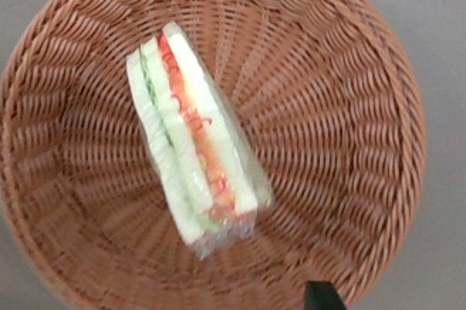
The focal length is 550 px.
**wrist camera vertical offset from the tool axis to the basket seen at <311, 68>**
44 mm up.

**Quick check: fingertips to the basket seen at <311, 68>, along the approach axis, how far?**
Roughly 247 mm.

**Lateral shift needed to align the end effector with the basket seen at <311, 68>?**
104 mm to the right.

